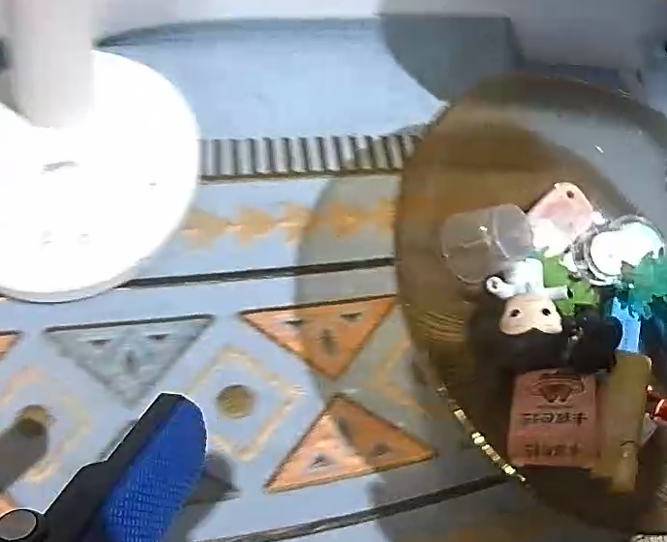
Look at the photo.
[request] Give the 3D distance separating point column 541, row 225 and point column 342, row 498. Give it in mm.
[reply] approx. 202 millimeters
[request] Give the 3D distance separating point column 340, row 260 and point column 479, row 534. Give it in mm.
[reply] approx. 162 millimeters
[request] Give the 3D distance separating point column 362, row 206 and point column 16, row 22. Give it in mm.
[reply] approx. 216 millimeters
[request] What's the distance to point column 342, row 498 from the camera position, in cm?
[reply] approx. 27 centimeters
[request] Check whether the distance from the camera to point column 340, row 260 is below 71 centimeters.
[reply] yes
